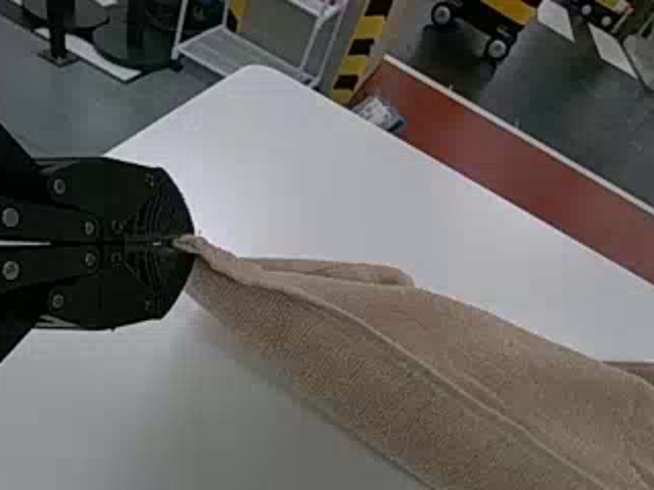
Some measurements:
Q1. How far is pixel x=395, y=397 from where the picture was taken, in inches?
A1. 11.7in

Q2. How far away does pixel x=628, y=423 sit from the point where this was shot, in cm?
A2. 37.4cm

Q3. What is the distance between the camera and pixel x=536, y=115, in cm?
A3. 322.4cm

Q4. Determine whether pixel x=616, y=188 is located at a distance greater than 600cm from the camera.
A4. no

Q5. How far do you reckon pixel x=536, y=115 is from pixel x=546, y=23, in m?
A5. 3.341m

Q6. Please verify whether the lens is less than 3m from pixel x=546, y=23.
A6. no

